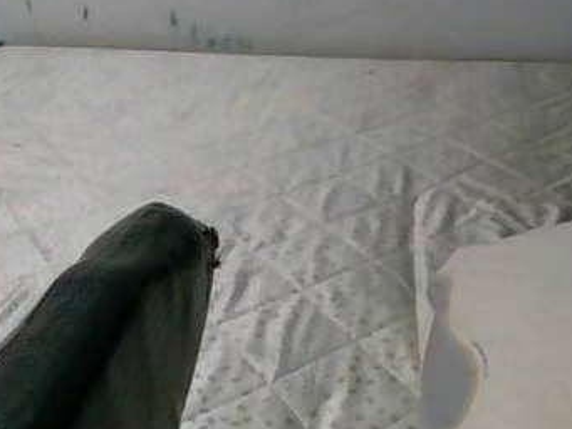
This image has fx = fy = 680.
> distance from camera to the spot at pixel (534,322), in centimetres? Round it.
It's about 44 centimetres away.
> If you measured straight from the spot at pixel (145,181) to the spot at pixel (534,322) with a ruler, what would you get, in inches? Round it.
Around 25 inches, point to point.
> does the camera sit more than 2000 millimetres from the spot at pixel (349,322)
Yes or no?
no
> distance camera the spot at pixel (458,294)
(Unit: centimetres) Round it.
Close to 54 centimetres.
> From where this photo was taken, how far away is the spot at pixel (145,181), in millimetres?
Close to 950 millimetres.
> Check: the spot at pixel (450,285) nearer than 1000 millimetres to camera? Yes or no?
yes
